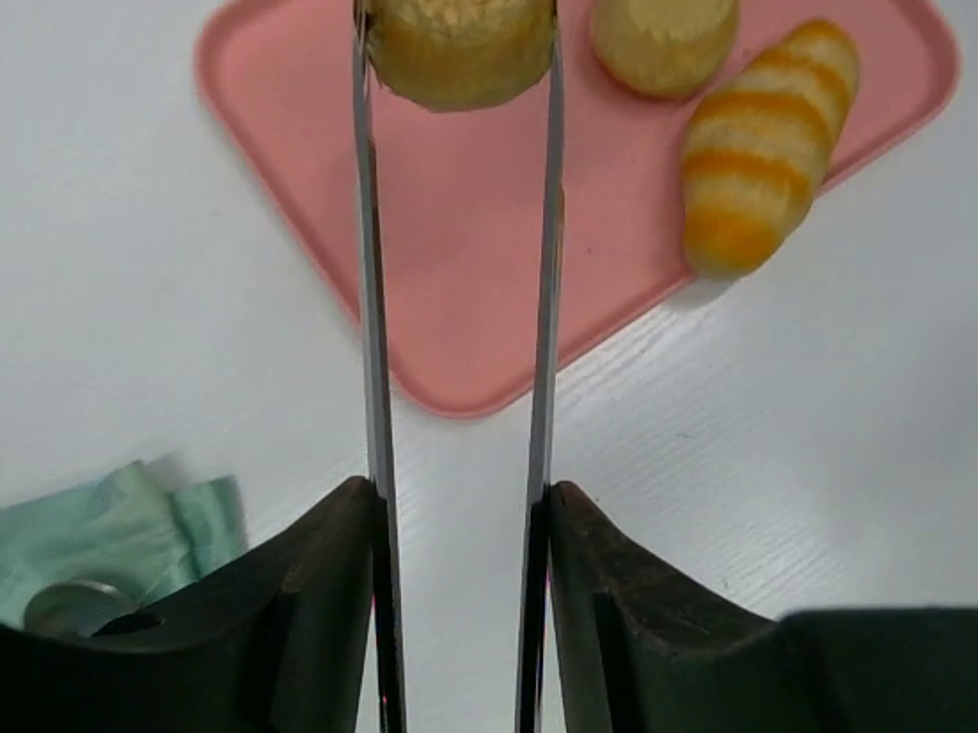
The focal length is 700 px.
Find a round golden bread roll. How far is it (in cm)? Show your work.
Location: (457, 45)
Edges: (370, 45), (551, 45)
Apparent size = 551 - 370 = 181 px
True size ≈ 4.3 cm
Depth = focal length × true size / apparent size = 700 × 4.3 / 181 = 16.6 cm
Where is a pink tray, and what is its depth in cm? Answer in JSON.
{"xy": [460, 174], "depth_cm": 31.5}
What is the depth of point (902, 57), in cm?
32.7
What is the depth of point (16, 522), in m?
0.283
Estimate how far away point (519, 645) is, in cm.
29.6
